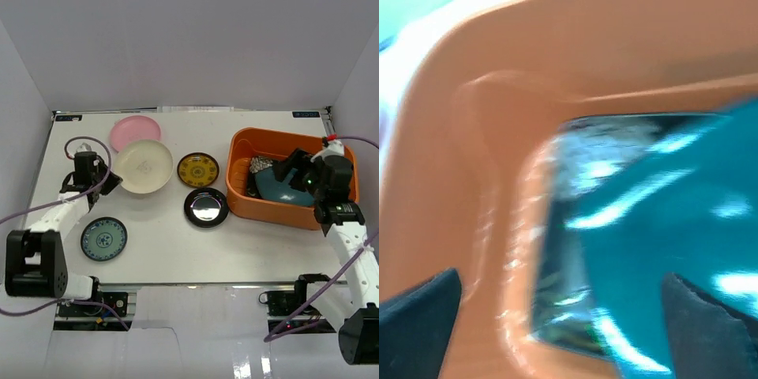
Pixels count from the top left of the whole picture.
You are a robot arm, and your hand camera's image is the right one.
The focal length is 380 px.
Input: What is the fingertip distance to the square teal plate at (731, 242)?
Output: The square teal plate at (731, 242) is located 5.9 in from the end effector's fingertips.
